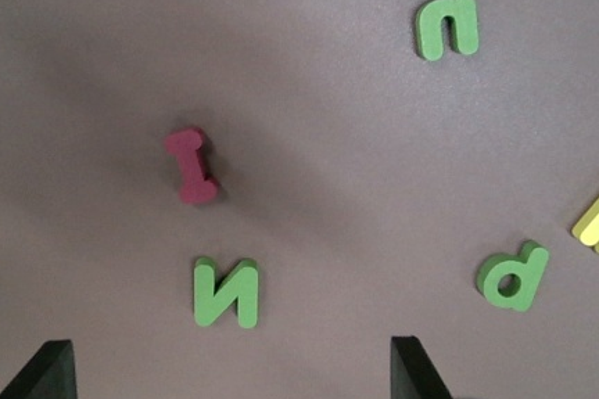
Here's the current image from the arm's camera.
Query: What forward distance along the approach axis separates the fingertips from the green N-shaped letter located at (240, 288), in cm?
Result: About 8.1 cm along the axis.
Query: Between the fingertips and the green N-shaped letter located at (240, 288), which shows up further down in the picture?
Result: In the picture, the fingertips appear further down.
